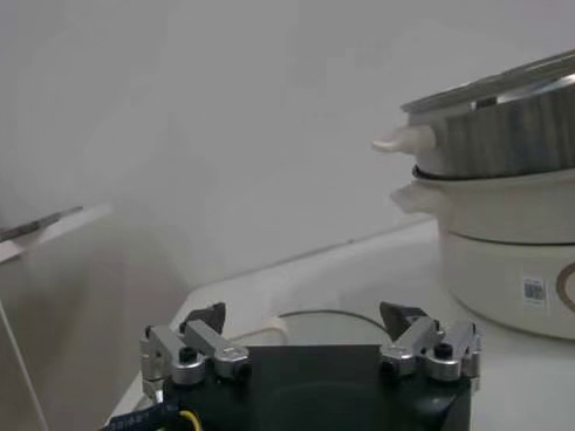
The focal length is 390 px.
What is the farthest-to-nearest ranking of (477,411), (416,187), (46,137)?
(46,137) → (416,187) → (477,411)

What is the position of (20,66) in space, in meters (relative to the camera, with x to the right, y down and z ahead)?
(-0.487, -0.272, 0.693)

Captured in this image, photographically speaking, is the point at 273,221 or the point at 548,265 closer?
the point at 548,265

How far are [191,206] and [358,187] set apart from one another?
316 millimetres

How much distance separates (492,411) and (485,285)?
0.363 ft

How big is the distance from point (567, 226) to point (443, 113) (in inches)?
4.89

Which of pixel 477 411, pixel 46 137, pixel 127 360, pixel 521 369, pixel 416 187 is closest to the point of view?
pixel 477 411

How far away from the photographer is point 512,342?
0.33 meters

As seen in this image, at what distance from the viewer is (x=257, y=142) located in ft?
2.30

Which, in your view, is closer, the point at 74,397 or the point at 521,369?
the point at 521,369

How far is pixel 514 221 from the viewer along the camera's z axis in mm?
301

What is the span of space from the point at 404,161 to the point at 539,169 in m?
0.43

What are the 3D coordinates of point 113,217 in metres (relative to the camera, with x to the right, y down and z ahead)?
(-0.340, 0.003, 0.743)

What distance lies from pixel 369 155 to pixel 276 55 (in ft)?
0.78

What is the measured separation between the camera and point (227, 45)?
2.196 ft

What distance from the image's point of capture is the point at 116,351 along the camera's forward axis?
80.1cm

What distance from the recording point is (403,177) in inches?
27.73

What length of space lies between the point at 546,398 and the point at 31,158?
84.7 cm

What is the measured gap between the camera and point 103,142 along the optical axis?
71.4 centimetres

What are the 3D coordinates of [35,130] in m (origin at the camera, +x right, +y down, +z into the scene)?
(-0.475, -0.160, 0.715)

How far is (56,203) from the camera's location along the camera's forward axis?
29.24 inches

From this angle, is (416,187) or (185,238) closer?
(416,187)

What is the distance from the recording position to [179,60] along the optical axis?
678mm
